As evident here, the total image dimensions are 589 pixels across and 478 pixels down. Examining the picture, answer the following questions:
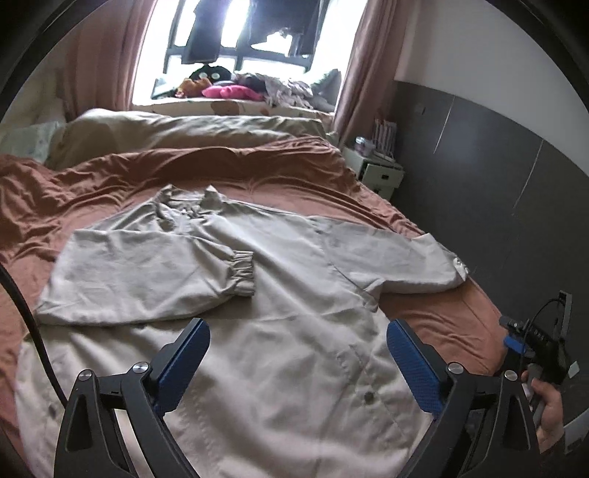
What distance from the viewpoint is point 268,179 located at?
0.71 m

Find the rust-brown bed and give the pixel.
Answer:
[92, 184]

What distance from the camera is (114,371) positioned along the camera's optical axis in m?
0.19

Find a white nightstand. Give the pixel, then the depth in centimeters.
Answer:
[376, 173], 140.7 centimeters

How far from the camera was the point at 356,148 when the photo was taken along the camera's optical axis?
1407mm

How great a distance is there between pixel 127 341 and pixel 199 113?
4.752 ft

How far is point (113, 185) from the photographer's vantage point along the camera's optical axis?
0.53 m

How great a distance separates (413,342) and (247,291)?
28.5 centimetres

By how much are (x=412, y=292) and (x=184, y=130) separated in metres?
1.00

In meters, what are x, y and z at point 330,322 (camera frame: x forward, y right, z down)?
(0.336, 0.057, 0.104)

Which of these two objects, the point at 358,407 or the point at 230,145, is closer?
the point at 358,407

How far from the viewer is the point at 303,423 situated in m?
0.21

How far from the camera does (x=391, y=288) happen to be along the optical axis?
1.355 feet

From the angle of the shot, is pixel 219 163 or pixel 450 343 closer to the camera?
pixel 450 343

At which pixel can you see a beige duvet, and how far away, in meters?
(191, 132), 0.785 meters

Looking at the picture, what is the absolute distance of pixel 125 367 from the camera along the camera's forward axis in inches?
8.13

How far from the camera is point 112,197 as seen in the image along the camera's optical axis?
49.8 cm

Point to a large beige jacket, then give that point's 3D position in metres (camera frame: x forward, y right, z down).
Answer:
[280, 313], at (0.339, -0.020, 0.089)

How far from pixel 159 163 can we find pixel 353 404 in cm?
79.7

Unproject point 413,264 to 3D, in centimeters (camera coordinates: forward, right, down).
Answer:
(51.8, 30.4, 2.6)

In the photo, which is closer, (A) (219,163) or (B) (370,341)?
(B) (370,341)
